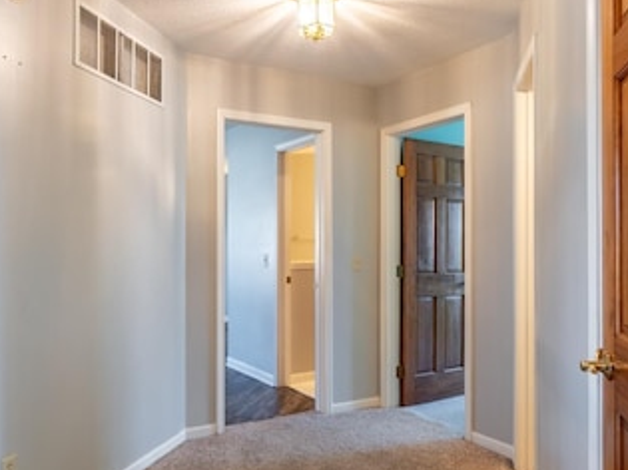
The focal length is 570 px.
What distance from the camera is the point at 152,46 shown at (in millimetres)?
3107

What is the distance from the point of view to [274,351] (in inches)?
193

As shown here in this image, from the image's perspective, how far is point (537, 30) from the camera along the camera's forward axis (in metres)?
2.29

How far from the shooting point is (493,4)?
282 cm

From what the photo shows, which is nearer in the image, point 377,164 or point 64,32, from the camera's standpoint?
point 64,32

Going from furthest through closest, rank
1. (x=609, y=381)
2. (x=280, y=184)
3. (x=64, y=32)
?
(x=280, y=184)
(x=64, y=32)
(x=609, y=381)

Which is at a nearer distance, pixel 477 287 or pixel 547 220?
pixel 547 220

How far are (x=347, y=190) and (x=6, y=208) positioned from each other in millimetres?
2438

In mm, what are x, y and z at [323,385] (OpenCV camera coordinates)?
(67, 1058, 3962)

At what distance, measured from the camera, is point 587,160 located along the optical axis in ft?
4.86

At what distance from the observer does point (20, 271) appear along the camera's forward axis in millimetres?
2133

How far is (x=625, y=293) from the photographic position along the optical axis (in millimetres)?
1255

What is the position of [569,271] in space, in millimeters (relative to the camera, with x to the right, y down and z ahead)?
(757, 112, 1706)

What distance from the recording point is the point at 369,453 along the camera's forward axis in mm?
3186

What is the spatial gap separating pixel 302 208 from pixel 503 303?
2.47 metres

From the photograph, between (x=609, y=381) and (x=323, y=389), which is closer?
(x=609, y=381)

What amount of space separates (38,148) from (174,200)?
114 centimetres

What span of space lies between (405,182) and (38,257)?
2682 mm

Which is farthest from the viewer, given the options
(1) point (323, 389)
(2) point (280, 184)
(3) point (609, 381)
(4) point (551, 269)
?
(2) point (280, 184)

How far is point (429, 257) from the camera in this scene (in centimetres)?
432

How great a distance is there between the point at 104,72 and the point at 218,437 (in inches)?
85.9

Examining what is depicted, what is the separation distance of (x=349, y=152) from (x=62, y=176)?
2.19m

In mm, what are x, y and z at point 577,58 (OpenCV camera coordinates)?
(733, -490, 1623)
